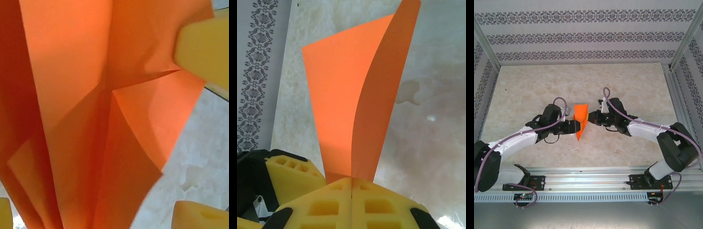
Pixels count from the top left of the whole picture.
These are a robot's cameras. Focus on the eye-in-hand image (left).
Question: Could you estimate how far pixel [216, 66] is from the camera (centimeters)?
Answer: 9.2 cm.

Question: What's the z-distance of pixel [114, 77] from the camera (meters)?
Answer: 0.104 m.

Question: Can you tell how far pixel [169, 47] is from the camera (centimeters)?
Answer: 9.9 cm.

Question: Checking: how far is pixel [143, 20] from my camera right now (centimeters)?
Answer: 9.7 cm.

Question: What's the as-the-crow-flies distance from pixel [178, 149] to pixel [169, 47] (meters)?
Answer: 0.221 m.

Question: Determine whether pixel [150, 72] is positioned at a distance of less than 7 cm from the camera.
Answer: No.

